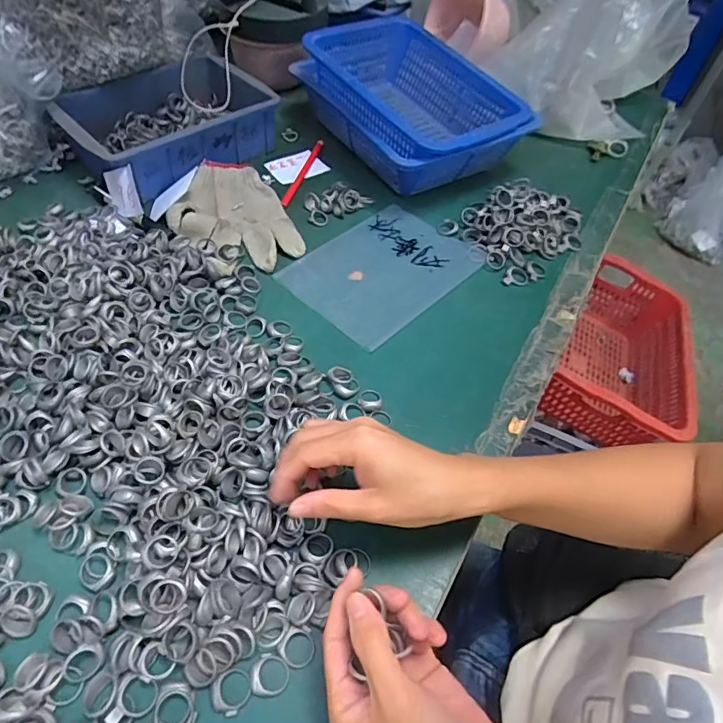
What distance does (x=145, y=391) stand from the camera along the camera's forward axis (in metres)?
0.41

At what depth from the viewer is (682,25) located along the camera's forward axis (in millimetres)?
752

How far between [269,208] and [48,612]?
0.46 metres

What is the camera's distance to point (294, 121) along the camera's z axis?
739mm

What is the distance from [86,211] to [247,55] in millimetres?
387

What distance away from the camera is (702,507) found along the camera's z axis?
357 millimetres

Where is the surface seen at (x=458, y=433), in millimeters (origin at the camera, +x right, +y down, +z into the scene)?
(84, 62, 437)

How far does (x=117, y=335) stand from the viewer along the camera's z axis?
0.44 metres

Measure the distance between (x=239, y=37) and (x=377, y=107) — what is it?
0.32 meters

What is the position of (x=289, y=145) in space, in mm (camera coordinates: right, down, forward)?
(-107, -320, 724)

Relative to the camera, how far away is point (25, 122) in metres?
0.59

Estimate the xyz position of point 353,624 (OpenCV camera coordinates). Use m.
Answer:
(-0.005, 0.142, 0.270)

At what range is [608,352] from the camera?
1193 mm

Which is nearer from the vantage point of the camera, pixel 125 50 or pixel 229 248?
pixel 229 248

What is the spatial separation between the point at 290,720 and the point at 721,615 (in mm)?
236

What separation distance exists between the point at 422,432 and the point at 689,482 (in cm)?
19.3

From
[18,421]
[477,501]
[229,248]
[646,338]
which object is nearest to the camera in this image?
[477,501]

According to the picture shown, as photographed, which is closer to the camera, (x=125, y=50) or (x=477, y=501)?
(x=477, y=501)

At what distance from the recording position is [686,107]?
68.31 inches

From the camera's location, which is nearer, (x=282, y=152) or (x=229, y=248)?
(x=229, y=248)

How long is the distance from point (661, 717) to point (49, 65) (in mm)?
833

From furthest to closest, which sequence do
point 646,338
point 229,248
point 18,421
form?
1. point 646,338
2. point 229,248
3. point 18,421

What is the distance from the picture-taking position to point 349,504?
308 millimetres
